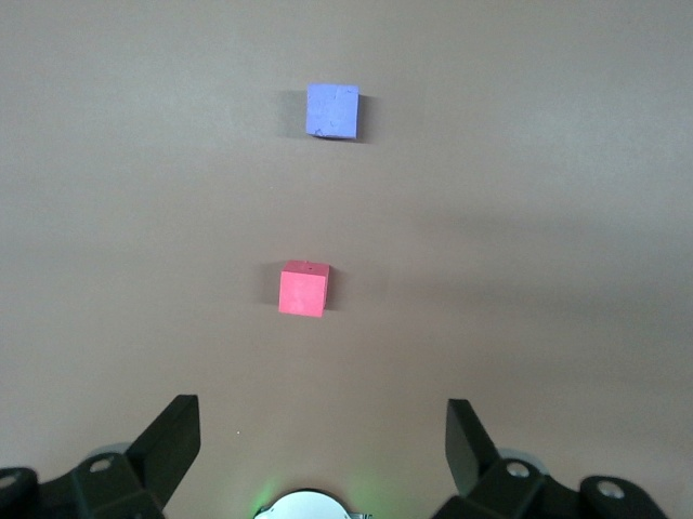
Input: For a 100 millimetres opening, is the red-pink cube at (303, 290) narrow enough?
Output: yes
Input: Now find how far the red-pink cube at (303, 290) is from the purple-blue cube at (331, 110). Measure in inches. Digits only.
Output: 9
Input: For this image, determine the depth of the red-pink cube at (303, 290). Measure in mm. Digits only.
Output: 565
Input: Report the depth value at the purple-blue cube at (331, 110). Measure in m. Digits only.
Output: 0.51
